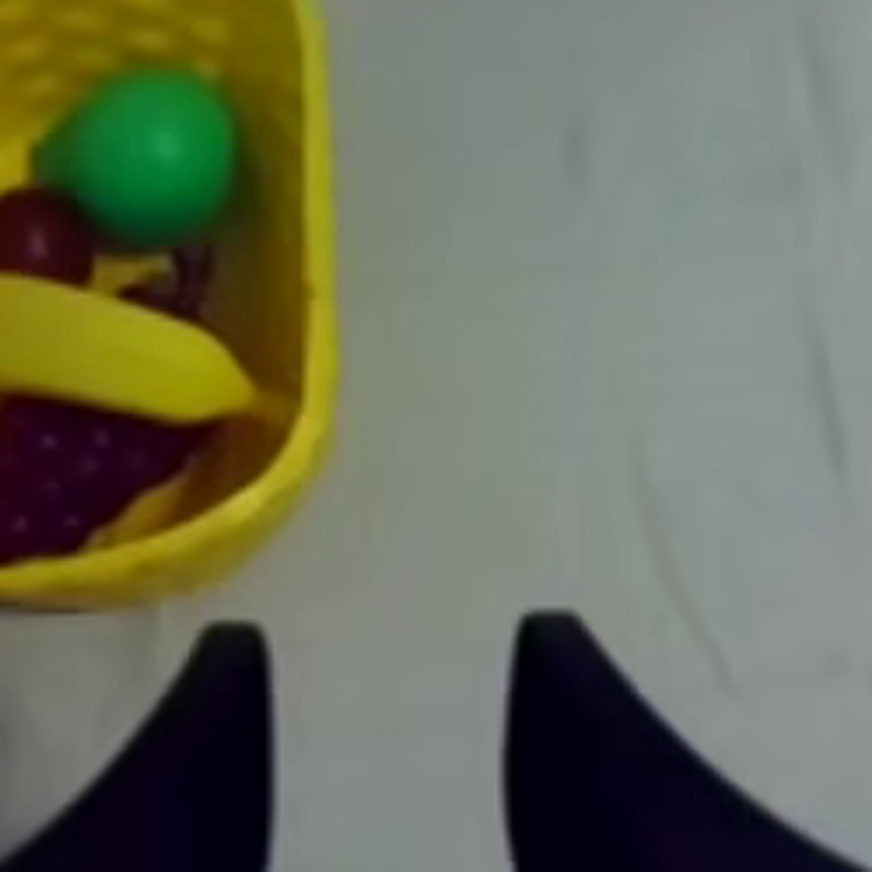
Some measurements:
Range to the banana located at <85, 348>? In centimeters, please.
About 44.8 centimeters from the camera.
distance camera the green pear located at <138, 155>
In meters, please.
It's roughly 0.489 meters from the lens.
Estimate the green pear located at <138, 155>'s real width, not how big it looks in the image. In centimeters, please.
6.9 centimeters, roughly.
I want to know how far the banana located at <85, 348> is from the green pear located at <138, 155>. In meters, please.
approx 0.079 meters
